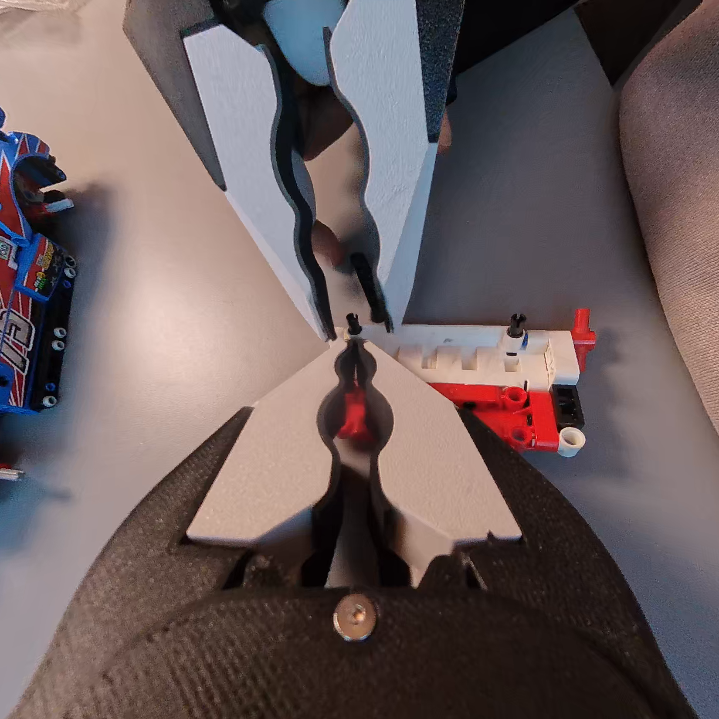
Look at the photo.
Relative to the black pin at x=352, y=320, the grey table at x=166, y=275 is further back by 52 millimeters.
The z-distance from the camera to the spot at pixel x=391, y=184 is 115 millimeters.
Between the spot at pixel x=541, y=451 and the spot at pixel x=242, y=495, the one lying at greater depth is the spot at pixel x=541, y=451.
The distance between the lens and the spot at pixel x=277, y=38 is 122 millimeters.
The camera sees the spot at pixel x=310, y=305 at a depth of 134 millimeters.
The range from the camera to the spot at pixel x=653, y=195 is 144 millimeters.
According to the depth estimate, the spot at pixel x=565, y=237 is 161 millimeters from the camera.
